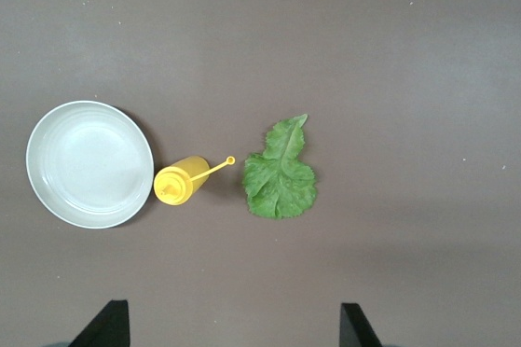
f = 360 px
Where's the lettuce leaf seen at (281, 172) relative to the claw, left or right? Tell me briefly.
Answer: Right, as far as I can tell.
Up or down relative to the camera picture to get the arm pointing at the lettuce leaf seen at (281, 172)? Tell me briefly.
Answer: Go up to aim at the lettuce leaf seen at (281, 172).
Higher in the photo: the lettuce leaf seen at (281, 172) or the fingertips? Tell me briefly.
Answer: The lettuce leaf seen at (281, 172) is higher in the photo.
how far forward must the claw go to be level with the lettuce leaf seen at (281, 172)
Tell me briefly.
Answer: Roughly 395 mm ahead of the tips.
